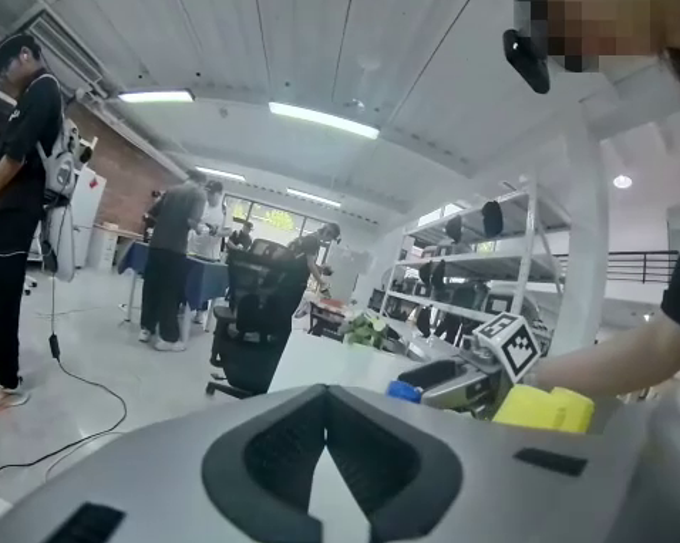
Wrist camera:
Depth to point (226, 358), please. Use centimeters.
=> Roughly 93.4 centimeters.
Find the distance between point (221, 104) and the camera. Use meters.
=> Roughly 2.210 meters.
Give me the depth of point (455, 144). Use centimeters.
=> Roughly 225.9 centimeters.
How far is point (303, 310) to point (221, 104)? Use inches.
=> Roughly 114.7 inches.
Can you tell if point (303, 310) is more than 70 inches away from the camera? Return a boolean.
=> True
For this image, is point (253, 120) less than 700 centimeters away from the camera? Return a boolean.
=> True
